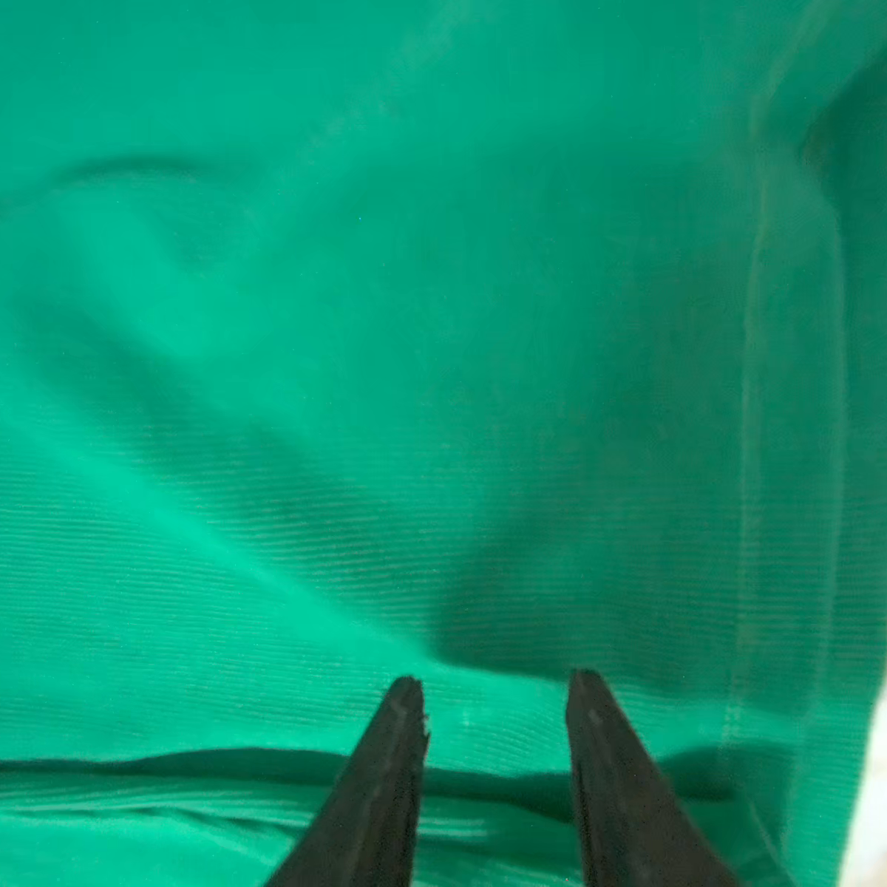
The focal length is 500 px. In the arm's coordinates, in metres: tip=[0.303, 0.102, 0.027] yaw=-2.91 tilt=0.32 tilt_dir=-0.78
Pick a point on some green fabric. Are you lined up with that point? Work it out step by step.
Green fabric: at (330, 349)
Spot straight below the gripper: (498, 675)
Offset right in the image ≈ -0.033 m
Offset up in the image ≈ 0.064 m
Image right, in the arm's axes = (cos(yaw), sin(yaw)) = (cos(-2.91), sin(-2.91)) = (-0.973, -0.230)
Image up, in the arm's axes = (-sin(yaw), cos(yaw)) = (0.230, -0.973)
Move = offset right × image right + offset up × image up = -0.033 × (-0.973, -0.230) + 0.064 × (0.230, -0.973) = (0.047, -0.055) m
Target = tip + move = (0.303, 0.102) + (0.047, -0.055) = (0.350, 0.047) m
Length of the move = √(0.047² + (-0.055)²) = 0.072 m
Lined up (within 0.02 m)? 0.072 ≥ 0.02, so no
